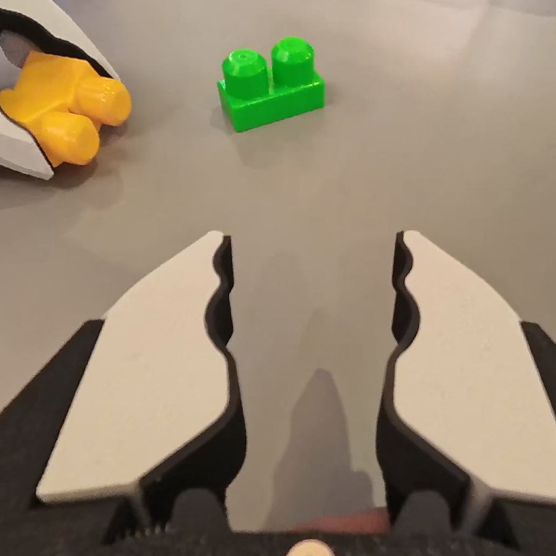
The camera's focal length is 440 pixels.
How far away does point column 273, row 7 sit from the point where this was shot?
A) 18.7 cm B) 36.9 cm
B
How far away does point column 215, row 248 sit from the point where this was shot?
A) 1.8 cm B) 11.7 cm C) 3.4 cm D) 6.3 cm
B
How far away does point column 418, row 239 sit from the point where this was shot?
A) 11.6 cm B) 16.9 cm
A
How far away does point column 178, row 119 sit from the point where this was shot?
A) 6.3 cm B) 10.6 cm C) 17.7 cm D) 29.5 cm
D
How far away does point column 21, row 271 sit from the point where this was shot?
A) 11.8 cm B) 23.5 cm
B
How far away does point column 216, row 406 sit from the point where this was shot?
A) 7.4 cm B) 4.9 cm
A
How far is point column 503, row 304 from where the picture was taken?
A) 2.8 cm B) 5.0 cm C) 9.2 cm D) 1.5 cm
C
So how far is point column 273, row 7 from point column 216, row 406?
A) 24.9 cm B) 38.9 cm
B
